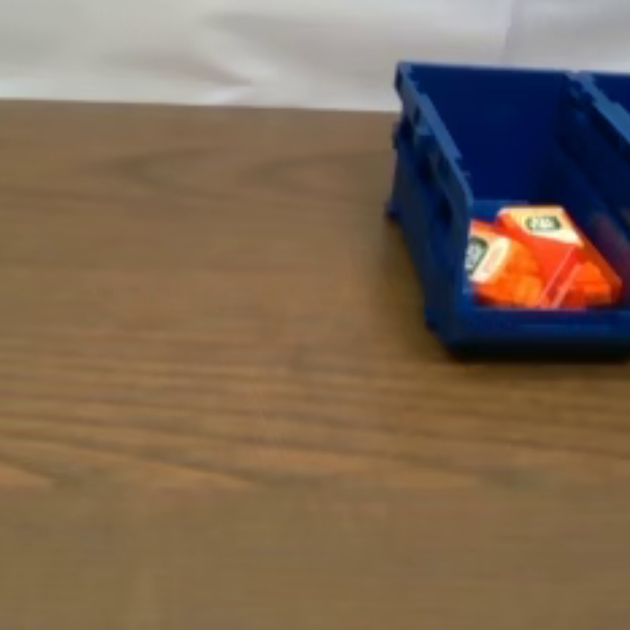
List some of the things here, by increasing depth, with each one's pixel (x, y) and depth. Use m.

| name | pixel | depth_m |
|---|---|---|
| orange snack packet | [498, 269] | 0.386 |
| orange snack packet | [547, 233] | 0.398 |

